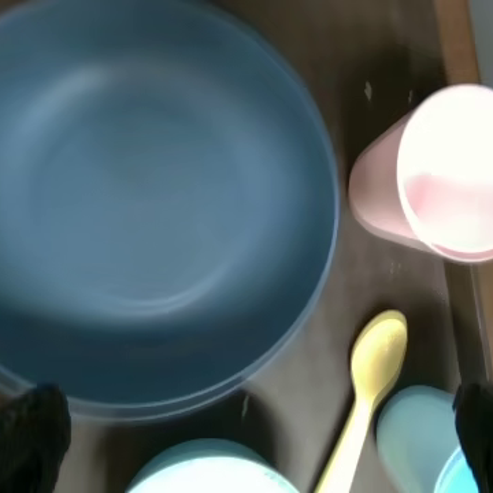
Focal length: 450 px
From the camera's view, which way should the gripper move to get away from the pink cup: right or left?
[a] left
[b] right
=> a
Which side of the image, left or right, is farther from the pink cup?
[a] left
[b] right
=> a
